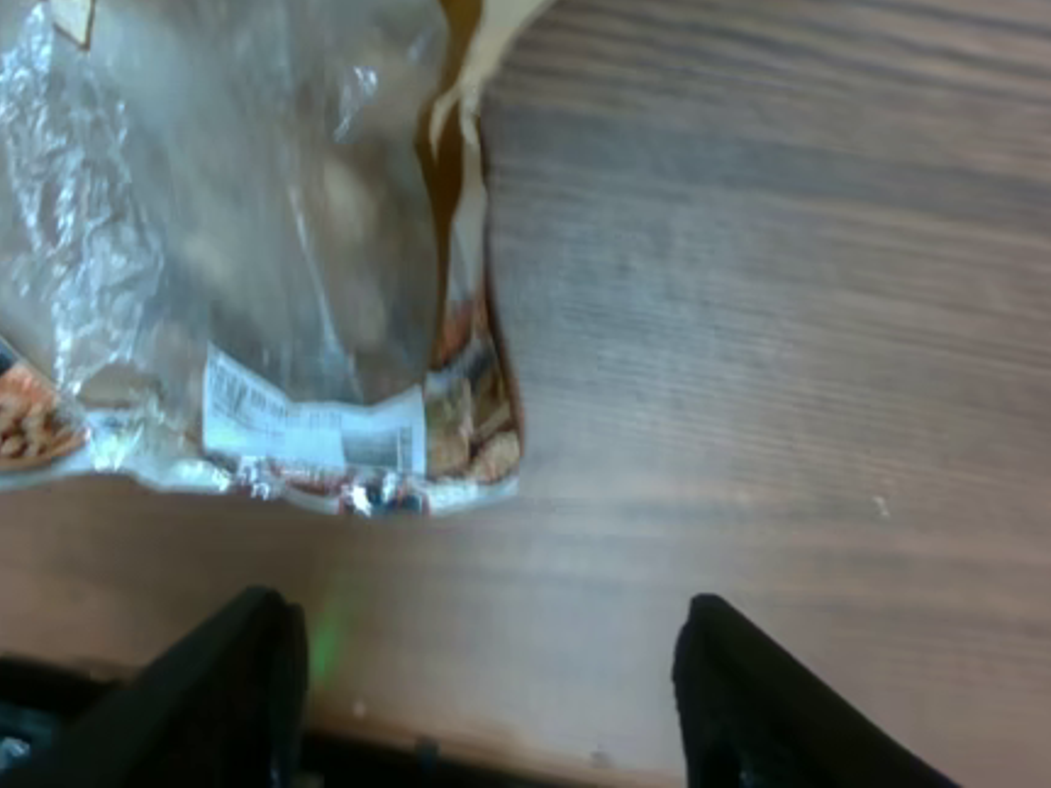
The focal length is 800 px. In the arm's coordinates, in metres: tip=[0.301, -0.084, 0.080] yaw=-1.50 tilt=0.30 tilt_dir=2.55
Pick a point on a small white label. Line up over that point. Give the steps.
Small white label: at (330, 435)
Spot straight below the gripper: (560, 247)
Offset right in the picture ≈ -0.040 m
Offset up in the picture ≈ -0.028 m
Picture right, in the arm's axes = (cos(yaw), sin(yaw)) = (cos(-1.50), sin(-1.50)) = (0.071, -0.997)
Picture up, in the arm's axes = (-sin(yaw), cos(yaw)) = (0.997, 0.071)
Move = offset right · picture right + offset up · picture up = -0.040 · (0.071, -0.997) + (-0.028) · (0.997, 0.071) = (-0.031, 0.038) m
Goal = tip + move = (0.301, -0.084) + (-0.031, 0.038) = (0.270, -0.046) m
Distance to move = √((-0.031)² + 0.038²) = 0.049 m
Lined up before the move (within 0.02 m)? 0.049 ≥ 0.02, so no
